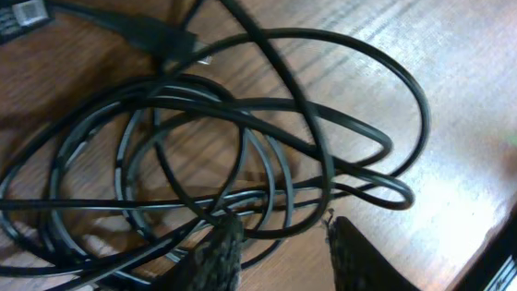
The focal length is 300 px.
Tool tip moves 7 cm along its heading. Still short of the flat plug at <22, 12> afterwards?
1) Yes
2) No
2

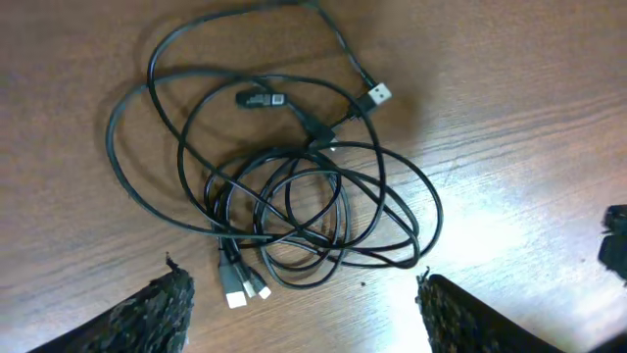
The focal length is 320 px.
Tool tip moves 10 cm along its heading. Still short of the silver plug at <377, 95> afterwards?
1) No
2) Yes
2

